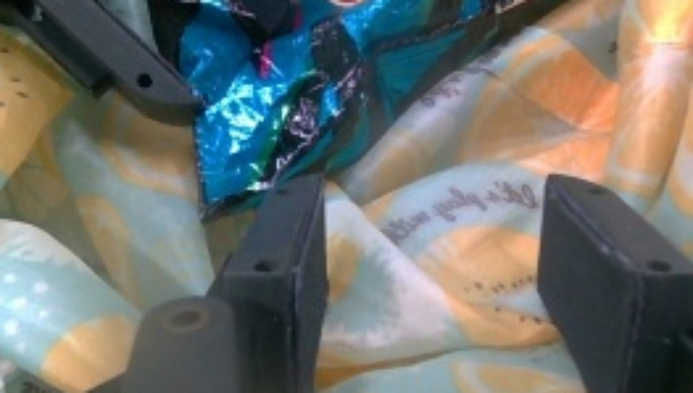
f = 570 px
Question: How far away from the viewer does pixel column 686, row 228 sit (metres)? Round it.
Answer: The depth is 0.08 metres.

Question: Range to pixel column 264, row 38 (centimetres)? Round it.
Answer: Roughly 14 centimetres from the viewpoint.

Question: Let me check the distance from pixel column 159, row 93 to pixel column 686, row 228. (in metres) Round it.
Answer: The distance is about 0.10 metres.

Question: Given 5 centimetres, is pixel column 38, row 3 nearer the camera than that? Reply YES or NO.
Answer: NO

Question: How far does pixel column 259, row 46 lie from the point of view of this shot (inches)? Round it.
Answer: Maybe 6 inches.

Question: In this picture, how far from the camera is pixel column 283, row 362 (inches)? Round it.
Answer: Roughly 3 inches from the viewpoint.

